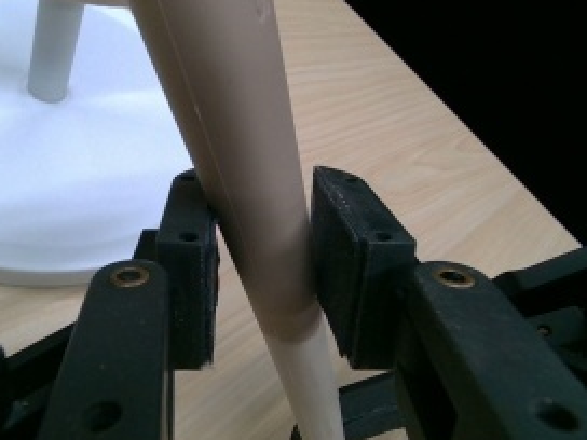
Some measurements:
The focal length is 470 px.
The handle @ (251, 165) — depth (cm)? 8.3
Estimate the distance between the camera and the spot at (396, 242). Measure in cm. 8.3
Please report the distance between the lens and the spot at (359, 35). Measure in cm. 51.9
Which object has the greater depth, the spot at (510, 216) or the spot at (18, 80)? spot at (510, 216)
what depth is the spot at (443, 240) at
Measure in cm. 36.4
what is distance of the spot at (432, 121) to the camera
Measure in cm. 48.4
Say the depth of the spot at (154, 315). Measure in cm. 6.5
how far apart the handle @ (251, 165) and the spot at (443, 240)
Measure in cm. 30.6
